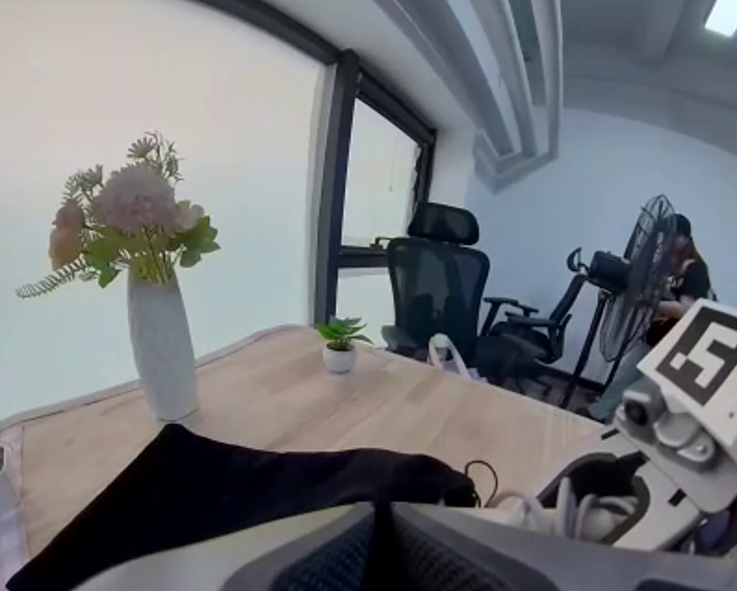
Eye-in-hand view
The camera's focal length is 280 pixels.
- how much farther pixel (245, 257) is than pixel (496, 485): 763 millimetres
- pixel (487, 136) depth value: 2202 millimetres
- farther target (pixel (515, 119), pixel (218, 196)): Pixel (515, 119)
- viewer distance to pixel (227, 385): 409 millimetres
